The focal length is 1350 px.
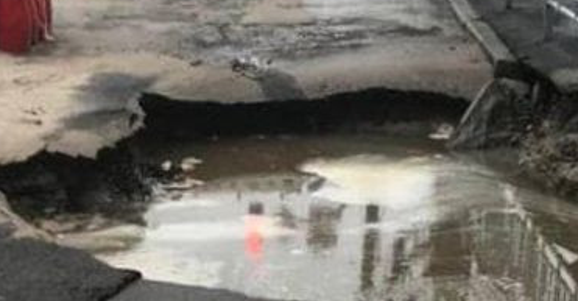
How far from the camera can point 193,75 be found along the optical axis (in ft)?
32.4

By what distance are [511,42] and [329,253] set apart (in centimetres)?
457

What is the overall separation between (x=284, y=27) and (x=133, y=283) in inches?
283

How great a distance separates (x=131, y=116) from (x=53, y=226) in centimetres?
188

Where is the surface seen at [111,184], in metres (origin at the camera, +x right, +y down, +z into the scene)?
(-1.02, 0.20, 7.72)

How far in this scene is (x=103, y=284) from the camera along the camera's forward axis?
5.48 metres

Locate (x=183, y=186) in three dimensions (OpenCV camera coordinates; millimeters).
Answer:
(-625, 211, 7942)

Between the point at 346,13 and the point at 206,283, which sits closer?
the point at 206,283

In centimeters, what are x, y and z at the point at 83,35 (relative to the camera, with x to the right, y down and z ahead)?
(-184, -103, 1201)

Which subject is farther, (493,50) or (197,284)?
(493,50)

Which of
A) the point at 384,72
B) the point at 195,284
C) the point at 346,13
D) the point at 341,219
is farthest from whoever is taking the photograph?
the point at 346,13

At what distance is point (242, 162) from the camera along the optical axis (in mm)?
8471

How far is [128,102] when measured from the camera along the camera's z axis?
902 centimetres

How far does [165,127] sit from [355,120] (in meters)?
1.35

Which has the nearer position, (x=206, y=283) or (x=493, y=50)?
(x=206, y=283)

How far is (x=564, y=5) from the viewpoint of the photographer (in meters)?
10.5

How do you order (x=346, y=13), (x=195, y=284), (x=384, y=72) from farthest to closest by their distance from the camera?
(x=346, y=13) → (x=384, y=72) → (x=195, y=284)

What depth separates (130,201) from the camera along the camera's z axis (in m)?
7.59

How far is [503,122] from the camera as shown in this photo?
916 centimetres

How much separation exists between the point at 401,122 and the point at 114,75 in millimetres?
2157

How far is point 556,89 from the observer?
29.8ft

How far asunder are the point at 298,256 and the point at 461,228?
99 centimetres

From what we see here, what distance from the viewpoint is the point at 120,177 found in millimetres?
7839
